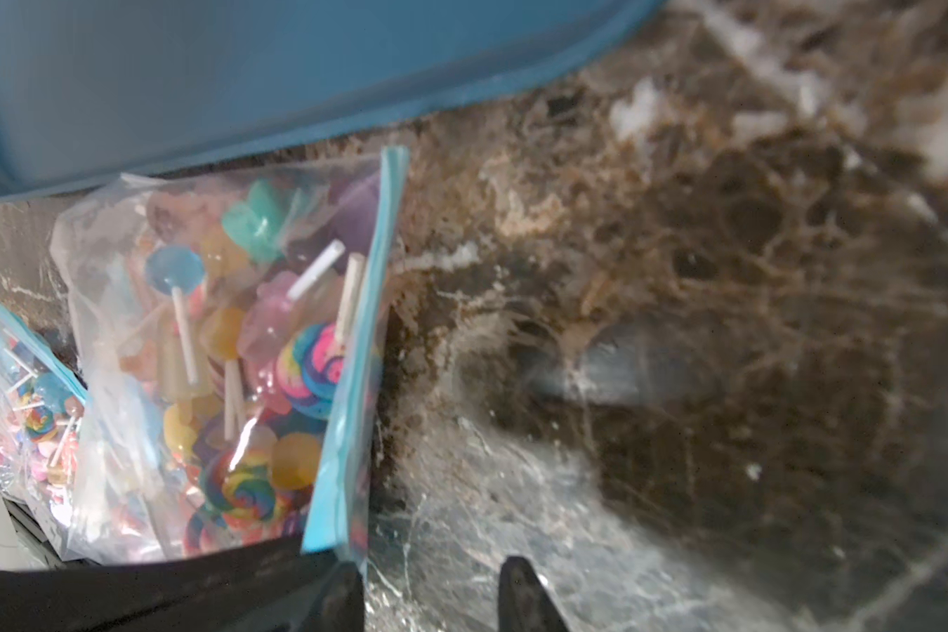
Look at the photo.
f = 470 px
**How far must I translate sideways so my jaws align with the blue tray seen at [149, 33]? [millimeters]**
left by 89 mm

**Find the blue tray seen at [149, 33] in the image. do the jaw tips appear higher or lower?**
lower

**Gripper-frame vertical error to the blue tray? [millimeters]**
up by 96 mm

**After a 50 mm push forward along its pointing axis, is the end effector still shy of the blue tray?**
yes

